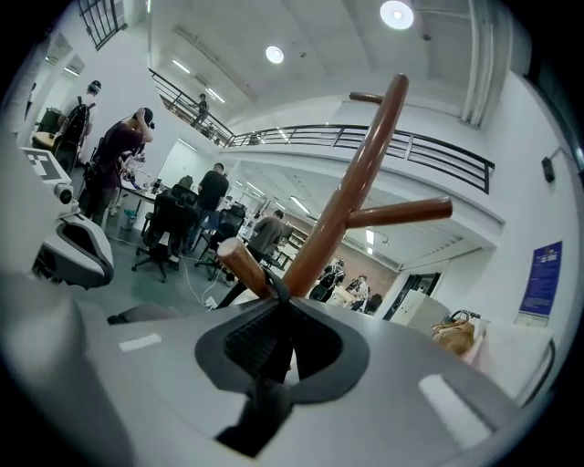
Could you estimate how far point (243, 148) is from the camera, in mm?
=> The depth is 3768 mm.
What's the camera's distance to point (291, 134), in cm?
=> Depth: 310.8 cm.
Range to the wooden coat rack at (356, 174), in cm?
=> Maybe 13.0 cm.
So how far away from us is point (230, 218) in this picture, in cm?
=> Estimated at 256.4 cm.
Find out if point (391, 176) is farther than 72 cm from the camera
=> Yes
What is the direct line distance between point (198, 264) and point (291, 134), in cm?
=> ~364.3 cm
